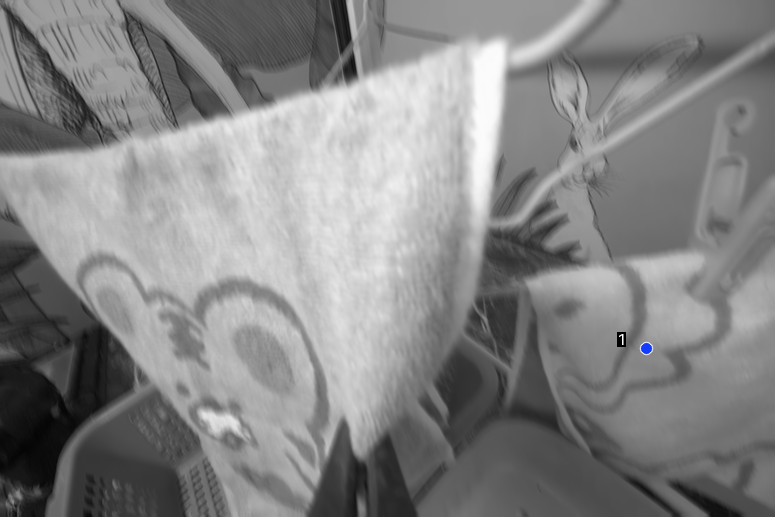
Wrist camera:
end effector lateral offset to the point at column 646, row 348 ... 0.150 m to the right
